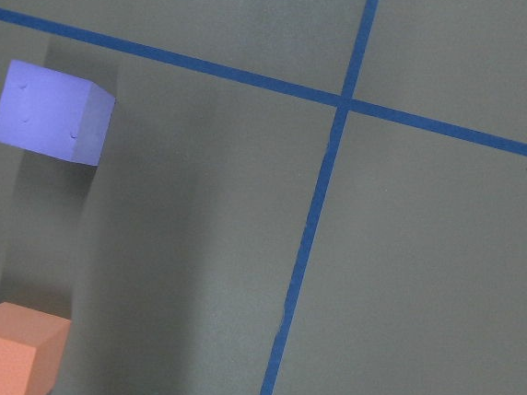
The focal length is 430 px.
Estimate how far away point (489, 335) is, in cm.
36.5
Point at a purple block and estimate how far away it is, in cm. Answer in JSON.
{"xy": [52, 113], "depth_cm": 30.4}
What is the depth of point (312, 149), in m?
0.363
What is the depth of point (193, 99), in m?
0.364
